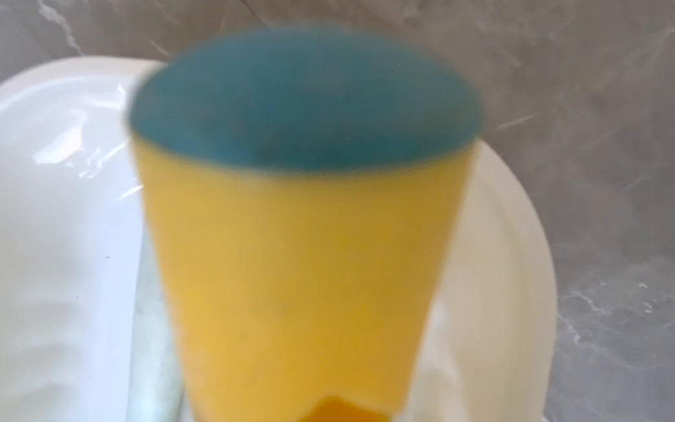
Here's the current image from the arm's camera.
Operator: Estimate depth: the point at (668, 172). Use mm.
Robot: 184 mm.
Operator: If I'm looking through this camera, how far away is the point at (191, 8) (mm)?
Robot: 179 mm.
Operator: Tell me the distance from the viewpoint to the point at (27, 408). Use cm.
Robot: 13.3 cm.
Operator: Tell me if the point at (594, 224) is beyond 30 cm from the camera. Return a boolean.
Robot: False
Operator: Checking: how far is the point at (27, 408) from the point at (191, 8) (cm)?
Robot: 15.4 cm.
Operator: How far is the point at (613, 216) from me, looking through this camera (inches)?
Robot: 7.1 in.
